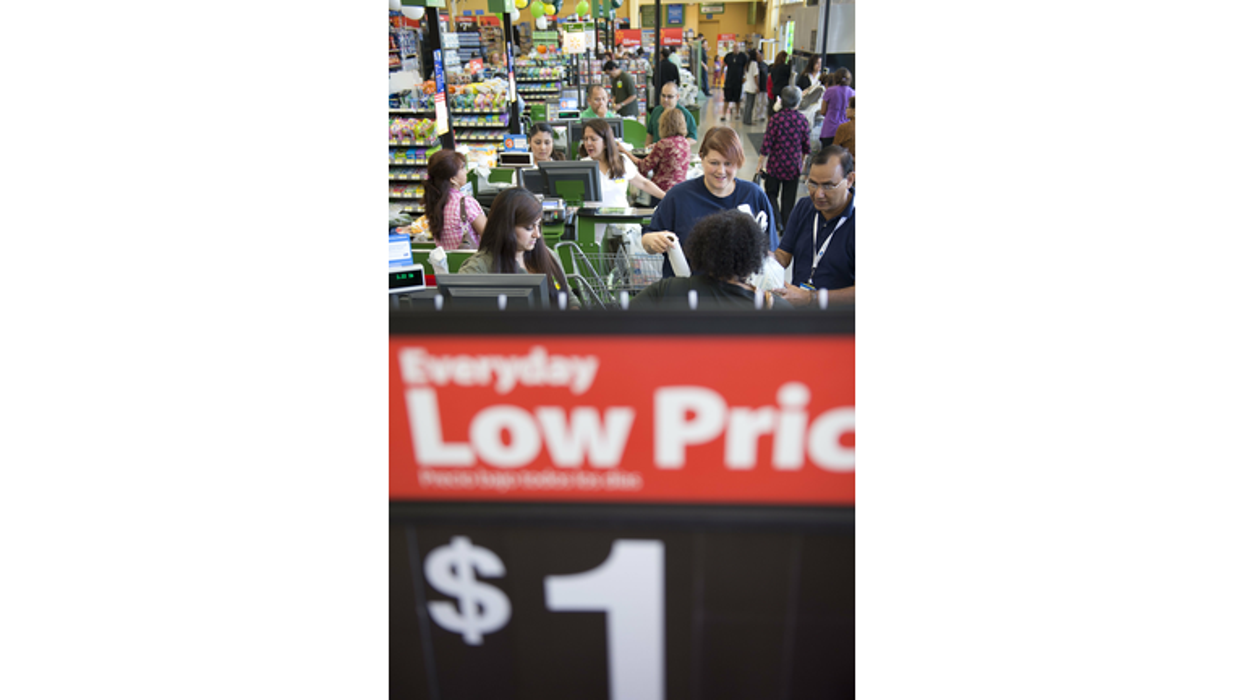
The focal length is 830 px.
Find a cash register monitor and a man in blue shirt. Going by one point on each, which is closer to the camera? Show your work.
Cash register monitor: pixel (493, 289), depth ≈ 226.3 cm
Man in blue shirt: pixel (823, 232), depth ≈ 290.0 cm
Comparison: 226.3 < 290.0
Closer: cash register monitor
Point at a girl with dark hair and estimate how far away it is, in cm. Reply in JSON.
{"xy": [718, 266], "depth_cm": 227.7}
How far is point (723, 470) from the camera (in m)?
1.279
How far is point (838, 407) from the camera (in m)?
1.245
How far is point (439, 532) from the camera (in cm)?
134.7
